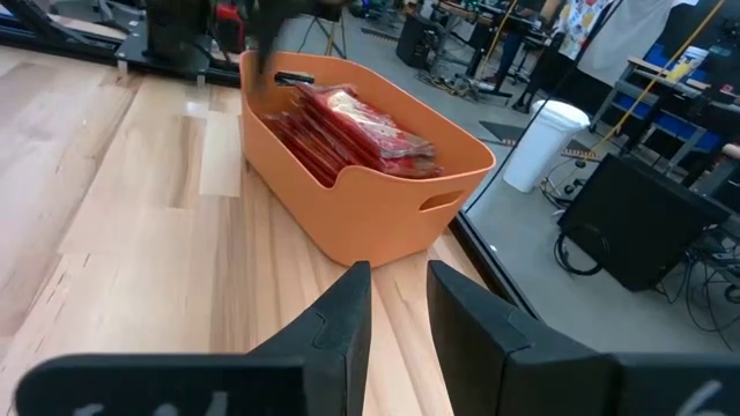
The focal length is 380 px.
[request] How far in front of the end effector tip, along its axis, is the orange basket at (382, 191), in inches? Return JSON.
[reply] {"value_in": 7.6}
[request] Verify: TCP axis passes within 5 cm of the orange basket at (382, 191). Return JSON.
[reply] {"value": true}
